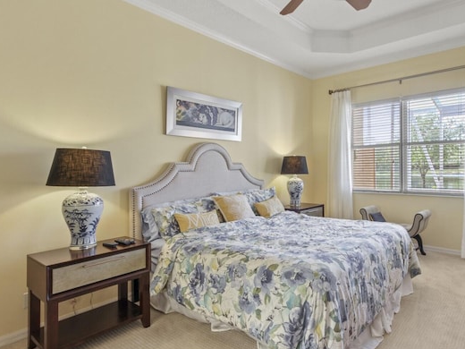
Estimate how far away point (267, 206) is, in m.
3.812
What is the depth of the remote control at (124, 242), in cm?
252.5
